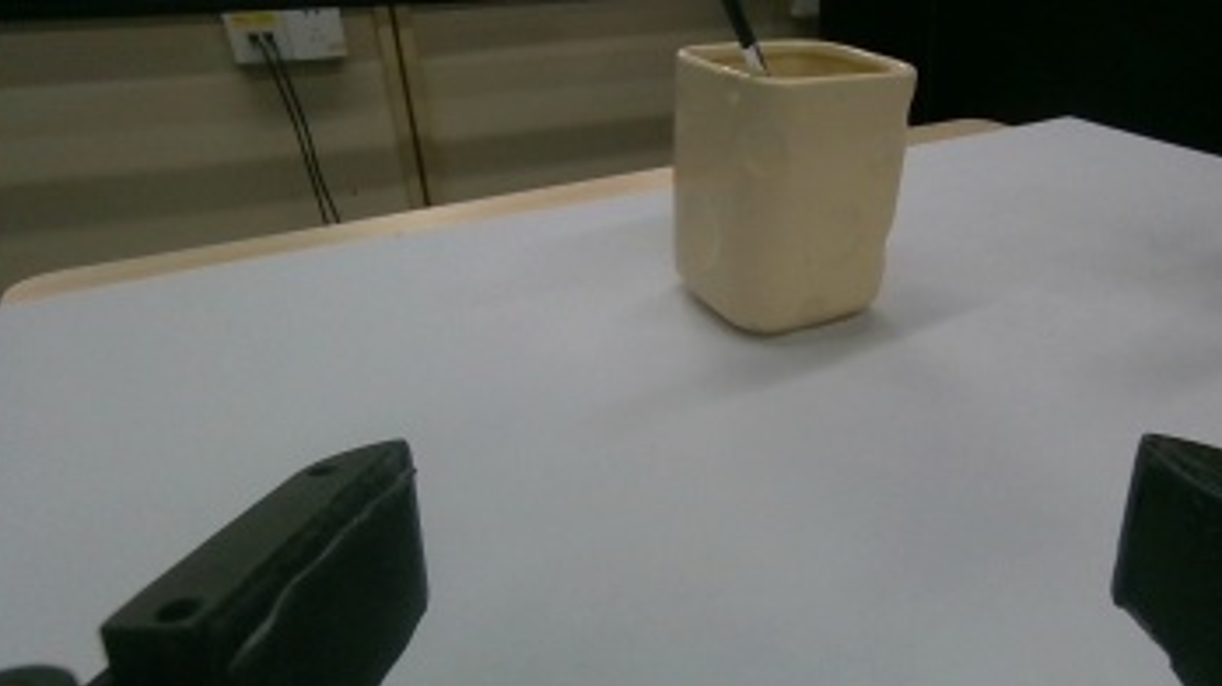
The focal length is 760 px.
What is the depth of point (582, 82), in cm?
154.0
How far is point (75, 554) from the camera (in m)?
0.226
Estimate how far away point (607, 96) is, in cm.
158.7
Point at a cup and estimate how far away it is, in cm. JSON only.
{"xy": [789, 138], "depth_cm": 28.4}
